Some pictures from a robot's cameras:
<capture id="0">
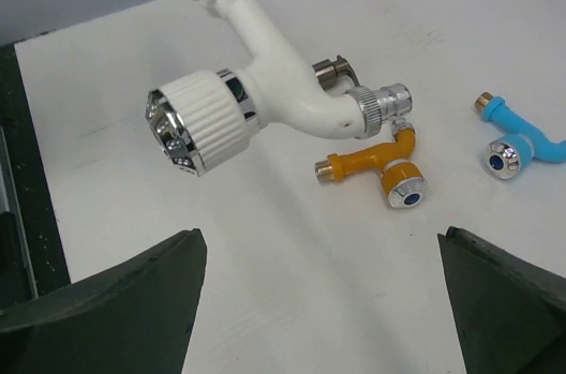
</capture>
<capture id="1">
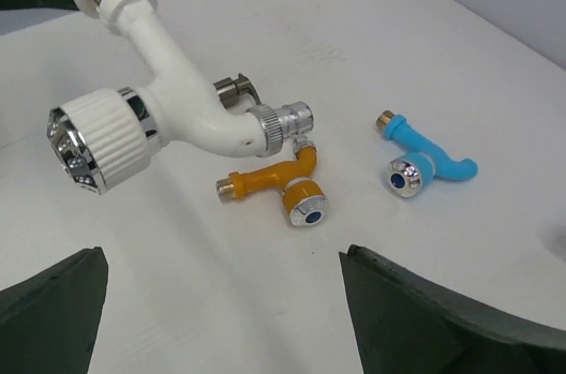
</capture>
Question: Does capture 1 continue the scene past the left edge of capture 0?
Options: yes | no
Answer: no

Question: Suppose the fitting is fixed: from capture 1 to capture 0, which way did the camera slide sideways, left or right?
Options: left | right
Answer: left

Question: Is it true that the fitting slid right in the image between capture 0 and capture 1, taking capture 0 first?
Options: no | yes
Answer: no

